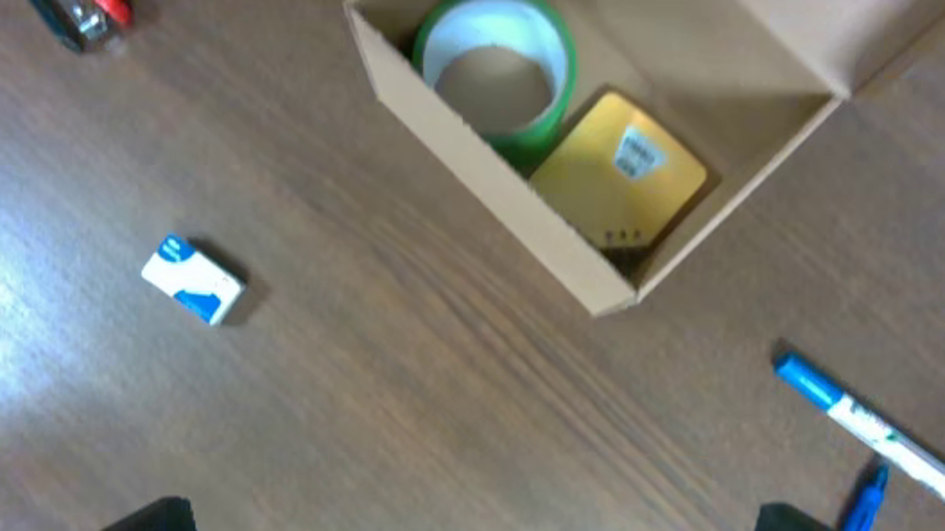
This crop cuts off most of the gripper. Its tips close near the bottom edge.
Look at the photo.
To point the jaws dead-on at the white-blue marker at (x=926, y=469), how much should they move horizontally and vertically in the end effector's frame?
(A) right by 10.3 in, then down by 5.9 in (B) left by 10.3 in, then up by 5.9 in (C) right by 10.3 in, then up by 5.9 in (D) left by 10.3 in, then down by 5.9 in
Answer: A
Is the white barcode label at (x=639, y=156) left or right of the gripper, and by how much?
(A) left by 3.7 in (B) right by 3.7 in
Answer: B
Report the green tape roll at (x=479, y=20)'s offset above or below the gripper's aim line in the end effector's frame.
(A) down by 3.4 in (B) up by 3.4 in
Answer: B
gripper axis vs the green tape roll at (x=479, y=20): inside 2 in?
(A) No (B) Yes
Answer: A
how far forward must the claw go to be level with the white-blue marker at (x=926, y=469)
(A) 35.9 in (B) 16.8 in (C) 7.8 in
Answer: C
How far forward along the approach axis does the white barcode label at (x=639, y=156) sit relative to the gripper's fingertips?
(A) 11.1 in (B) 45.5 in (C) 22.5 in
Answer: A
